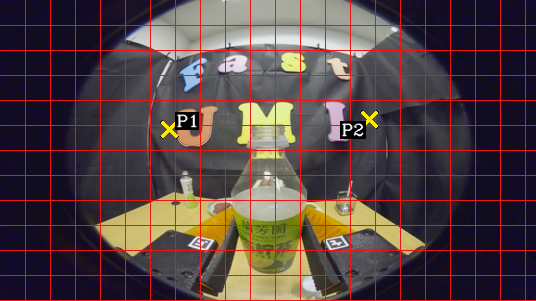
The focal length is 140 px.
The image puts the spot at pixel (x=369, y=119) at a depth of 29.3in.
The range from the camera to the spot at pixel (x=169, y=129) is 30.5in.
